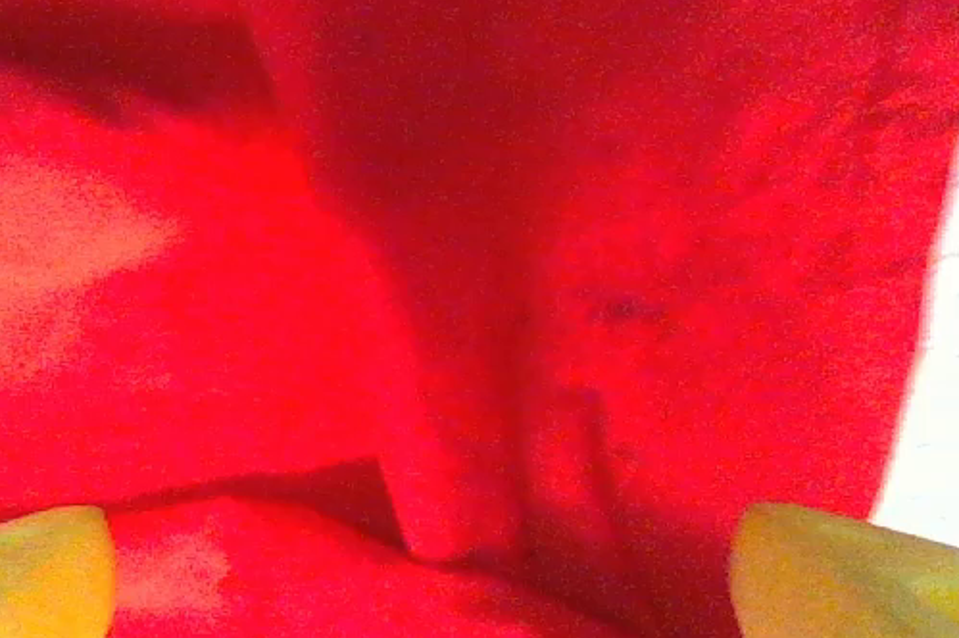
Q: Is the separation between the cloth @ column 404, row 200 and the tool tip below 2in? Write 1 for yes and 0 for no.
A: 0
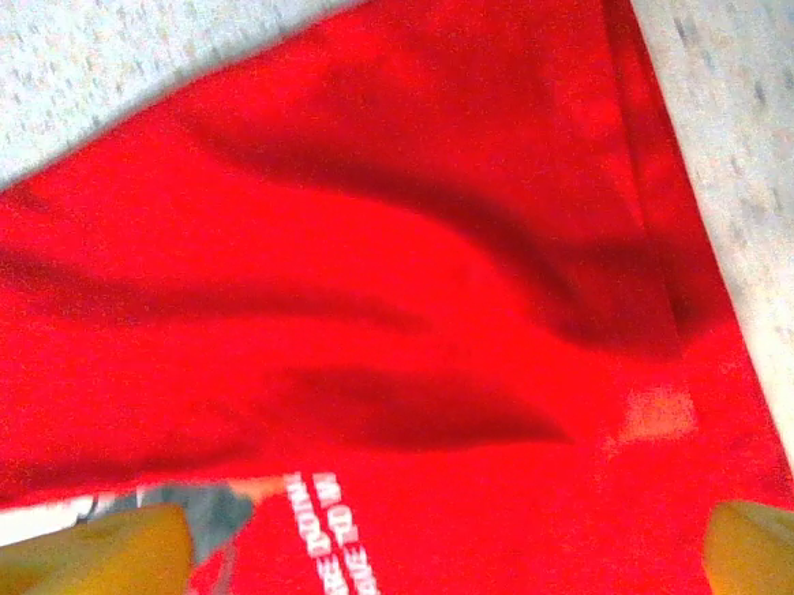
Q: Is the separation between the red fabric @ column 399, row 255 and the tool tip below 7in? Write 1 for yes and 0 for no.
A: 1
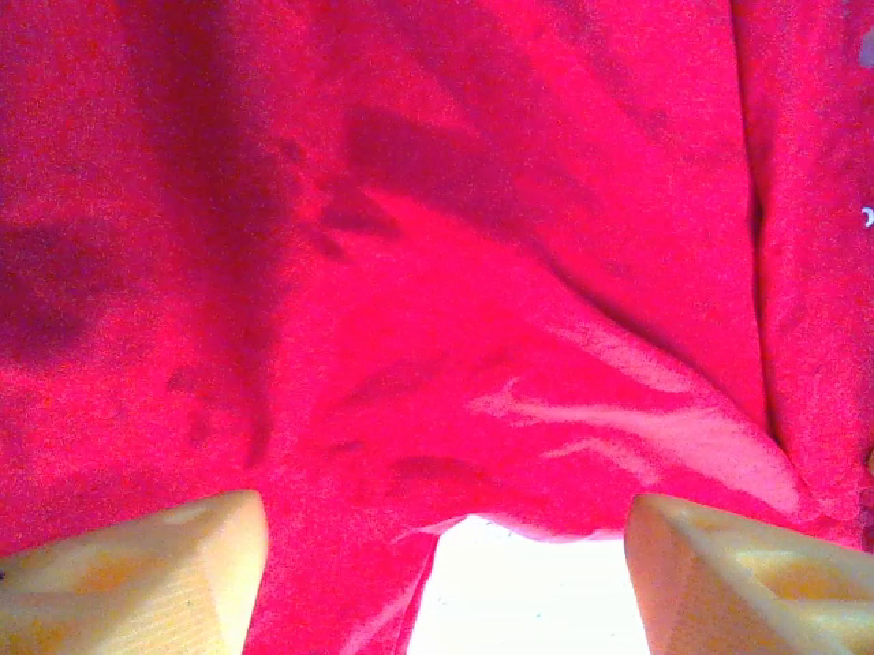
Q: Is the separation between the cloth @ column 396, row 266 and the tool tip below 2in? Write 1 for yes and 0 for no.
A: 0
